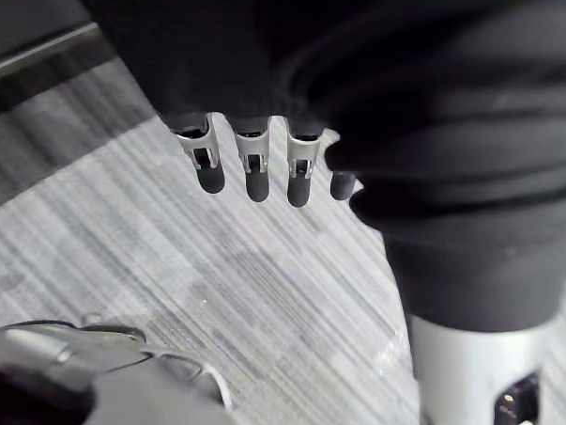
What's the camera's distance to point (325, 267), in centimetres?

About 60.5 centimetres.

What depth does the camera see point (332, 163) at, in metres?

About 0.084 metres from the camera.

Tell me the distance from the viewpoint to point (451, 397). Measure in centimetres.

Roughly 7.4 centimetres from the viewpoint.

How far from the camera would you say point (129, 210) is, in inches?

19.6 inches.

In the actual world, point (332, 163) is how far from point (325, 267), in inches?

About 21.4 inches, straight-line.

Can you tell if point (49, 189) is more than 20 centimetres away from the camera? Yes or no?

yes

